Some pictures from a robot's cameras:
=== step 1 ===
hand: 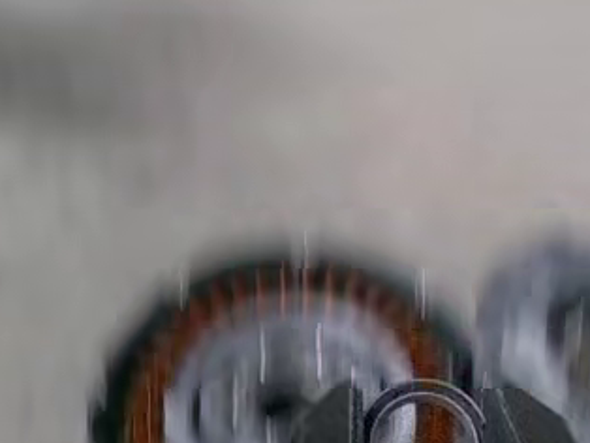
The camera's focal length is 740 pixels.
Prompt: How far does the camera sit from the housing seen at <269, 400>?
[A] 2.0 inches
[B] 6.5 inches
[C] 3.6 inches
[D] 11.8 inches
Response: B

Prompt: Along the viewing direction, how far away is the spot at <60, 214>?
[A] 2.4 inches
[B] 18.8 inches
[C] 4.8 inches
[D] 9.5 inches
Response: D

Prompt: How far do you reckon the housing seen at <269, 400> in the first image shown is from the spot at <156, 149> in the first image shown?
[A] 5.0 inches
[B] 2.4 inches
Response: A

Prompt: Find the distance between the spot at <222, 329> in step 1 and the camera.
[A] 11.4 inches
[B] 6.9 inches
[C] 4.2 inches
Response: B

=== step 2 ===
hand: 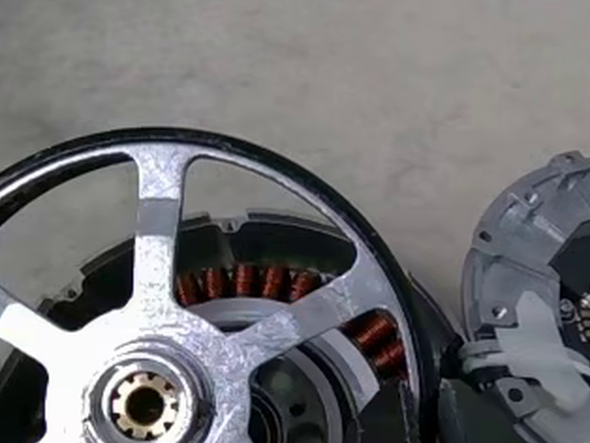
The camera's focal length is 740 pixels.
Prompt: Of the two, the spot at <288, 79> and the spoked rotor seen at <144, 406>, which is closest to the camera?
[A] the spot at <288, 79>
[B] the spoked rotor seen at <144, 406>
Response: B

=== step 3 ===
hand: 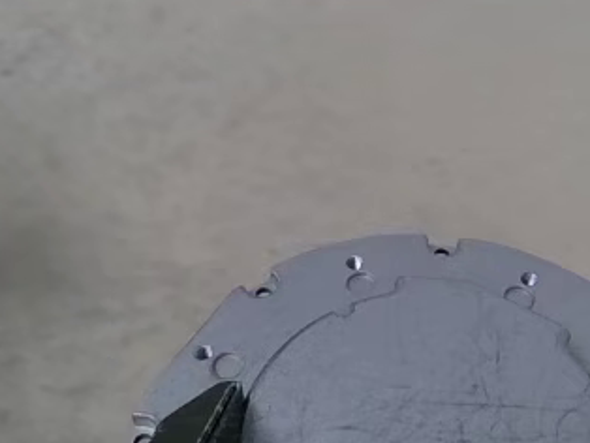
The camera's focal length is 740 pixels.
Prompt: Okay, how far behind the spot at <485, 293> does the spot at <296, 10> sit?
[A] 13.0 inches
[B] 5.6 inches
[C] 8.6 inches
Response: B

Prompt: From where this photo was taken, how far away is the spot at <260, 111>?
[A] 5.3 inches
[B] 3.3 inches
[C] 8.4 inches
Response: C

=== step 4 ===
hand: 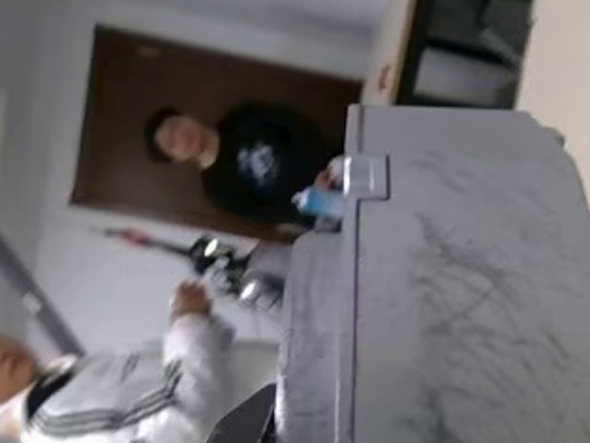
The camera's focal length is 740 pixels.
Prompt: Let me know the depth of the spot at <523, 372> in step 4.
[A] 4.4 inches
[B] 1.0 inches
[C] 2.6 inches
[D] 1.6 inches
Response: C

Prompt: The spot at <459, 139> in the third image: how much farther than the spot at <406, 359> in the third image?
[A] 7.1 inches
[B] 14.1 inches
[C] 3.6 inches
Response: C

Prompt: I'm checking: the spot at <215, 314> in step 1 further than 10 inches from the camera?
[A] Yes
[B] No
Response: B

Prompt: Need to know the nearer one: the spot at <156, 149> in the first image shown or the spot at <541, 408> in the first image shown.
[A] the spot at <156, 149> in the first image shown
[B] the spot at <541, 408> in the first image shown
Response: B

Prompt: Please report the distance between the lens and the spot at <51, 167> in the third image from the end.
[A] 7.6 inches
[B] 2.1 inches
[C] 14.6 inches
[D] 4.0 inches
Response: D

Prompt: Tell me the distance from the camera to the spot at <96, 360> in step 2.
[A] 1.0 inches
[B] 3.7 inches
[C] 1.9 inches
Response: B

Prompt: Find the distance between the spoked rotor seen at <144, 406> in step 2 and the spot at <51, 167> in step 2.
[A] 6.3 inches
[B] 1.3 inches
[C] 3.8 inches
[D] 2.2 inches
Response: B

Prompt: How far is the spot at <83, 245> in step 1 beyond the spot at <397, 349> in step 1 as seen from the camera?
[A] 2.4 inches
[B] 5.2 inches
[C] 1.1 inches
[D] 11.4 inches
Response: A

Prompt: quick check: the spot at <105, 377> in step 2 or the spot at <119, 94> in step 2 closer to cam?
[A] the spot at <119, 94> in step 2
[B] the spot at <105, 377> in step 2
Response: B

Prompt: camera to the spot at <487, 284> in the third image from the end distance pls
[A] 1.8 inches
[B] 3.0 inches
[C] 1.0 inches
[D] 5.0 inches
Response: D

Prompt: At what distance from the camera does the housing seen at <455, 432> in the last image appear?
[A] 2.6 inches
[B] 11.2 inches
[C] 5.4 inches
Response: A

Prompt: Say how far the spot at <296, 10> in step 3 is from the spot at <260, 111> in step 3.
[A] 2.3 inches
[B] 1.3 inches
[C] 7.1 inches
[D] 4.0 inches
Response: A

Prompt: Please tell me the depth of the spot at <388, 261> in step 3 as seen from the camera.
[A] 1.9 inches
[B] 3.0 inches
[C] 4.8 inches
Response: C

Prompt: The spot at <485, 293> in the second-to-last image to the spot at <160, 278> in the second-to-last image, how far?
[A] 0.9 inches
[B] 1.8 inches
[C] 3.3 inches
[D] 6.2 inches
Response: C

